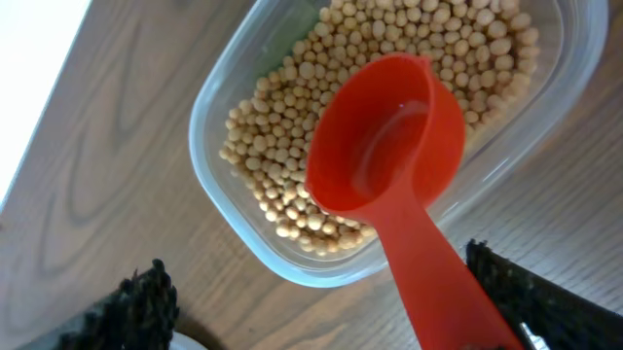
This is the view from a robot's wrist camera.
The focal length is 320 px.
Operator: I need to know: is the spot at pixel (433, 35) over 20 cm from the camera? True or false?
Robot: False
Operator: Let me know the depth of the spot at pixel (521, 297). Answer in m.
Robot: About 0.07 m.
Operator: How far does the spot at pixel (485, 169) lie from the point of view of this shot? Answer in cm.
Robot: About 11 cm.
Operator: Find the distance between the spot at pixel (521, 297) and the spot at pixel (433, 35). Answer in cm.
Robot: 11 cm or so.
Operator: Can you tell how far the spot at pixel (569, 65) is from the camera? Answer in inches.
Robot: I'd estimate 4 in.
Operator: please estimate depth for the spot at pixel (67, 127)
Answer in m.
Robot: 0.31 m, roughly.
